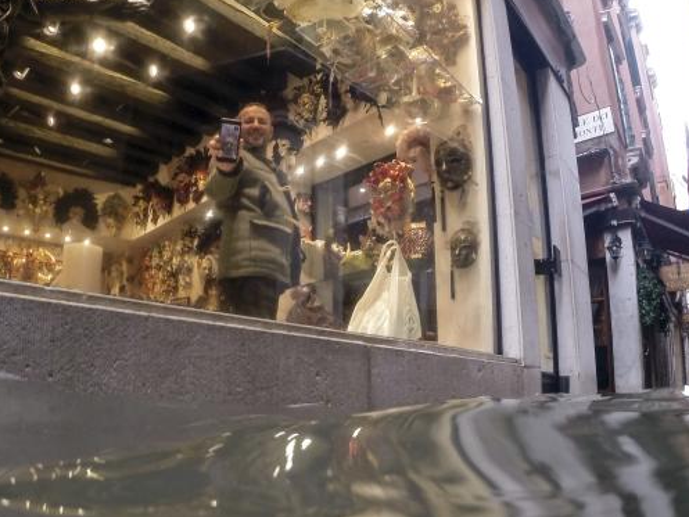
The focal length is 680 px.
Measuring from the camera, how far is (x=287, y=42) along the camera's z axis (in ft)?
12.9

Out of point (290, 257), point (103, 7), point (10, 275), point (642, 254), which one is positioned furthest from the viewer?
point (642, 254)

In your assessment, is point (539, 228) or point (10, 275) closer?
point (10, 275)

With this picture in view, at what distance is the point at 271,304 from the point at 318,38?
5.76 ft

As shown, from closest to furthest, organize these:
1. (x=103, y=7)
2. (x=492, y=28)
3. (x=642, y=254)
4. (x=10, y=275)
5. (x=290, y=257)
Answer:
(x=10, y=275)
(x=103, y=7)
(x=290, y=257)
(x=492, y=28)
(x=642, y=254)

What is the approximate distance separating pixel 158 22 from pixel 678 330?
23160 mm

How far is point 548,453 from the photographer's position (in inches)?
45.0

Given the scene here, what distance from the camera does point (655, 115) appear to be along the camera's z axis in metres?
30.3

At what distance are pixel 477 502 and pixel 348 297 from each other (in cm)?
306

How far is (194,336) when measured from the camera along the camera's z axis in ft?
8.08

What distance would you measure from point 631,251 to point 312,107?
30.2 feet

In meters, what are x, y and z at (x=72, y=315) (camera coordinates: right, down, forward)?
(-0.83, 0.18, 2.08)

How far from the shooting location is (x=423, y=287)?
4.59 meters

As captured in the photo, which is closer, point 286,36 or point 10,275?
point 10,275

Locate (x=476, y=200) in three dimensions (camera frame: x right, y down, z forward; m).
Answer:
(0.97, -0.42, 5.05)

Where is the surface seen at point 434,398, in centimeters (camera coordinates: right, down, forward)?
(51, 80, 384)

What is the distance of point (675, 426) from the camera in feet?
4.21

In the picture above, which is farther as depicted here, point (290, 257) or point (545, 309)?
point (545, 309)

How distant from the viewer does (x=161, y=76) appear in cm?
318

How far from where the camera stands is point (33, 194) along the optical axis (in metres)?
2.54

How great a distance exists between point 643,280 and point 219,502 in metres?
13.7

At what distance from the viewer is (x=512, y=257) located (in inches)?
196

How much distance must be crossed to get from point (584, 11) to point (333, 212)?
46.9 ft
